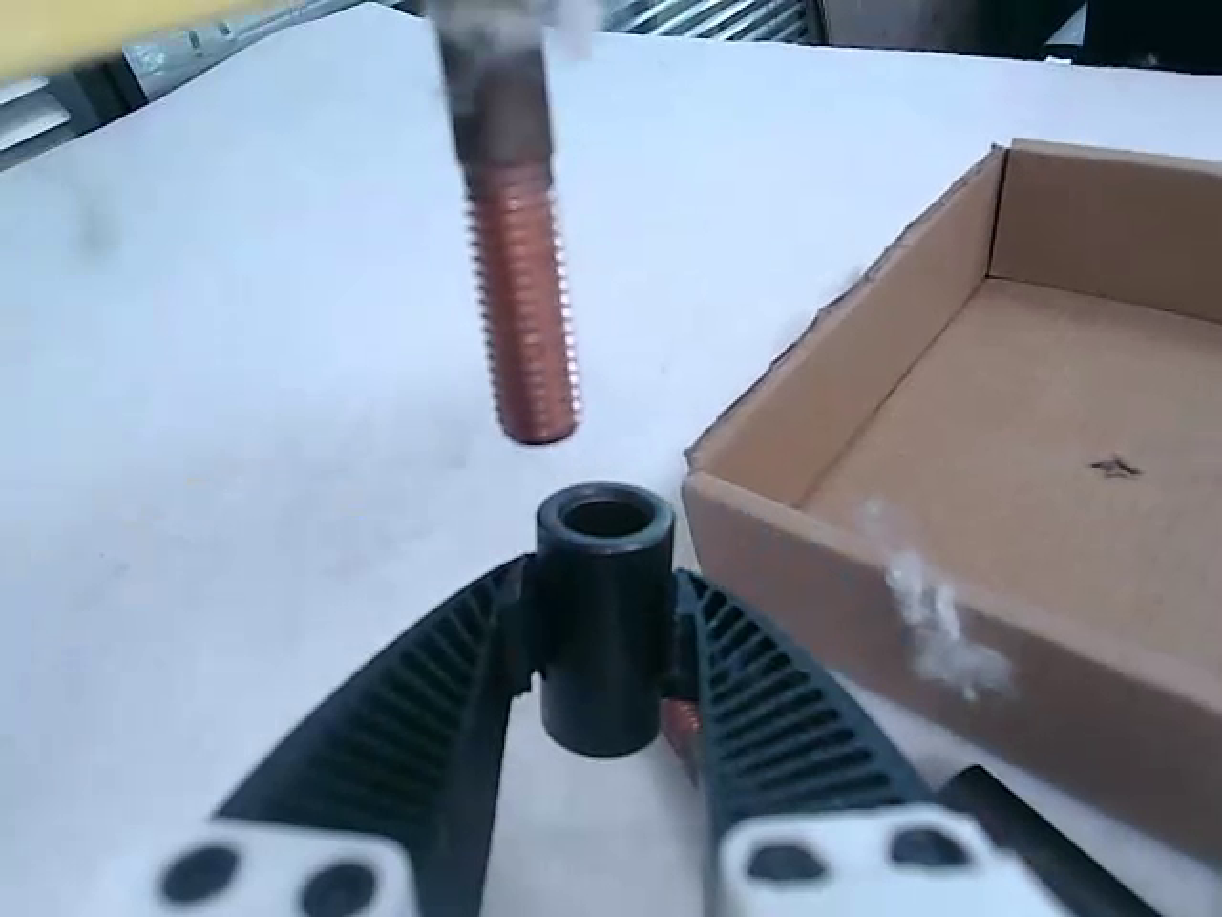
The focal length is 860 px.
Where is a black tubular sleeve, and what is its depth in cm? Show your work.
Pixel: (606, 658)
Edges: (605, 482), (605, 757)
Apparent size = 757 - 482 = 275 px
Physical size ~ 4.0 cm
Depth = focal length * physical size / apparent size = 860 * 4.0 / 275 = 12.5 cm
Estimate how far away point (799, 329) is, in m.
0.261
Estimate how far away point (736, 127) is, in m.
0.368
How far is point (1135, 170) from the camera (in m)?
0.213
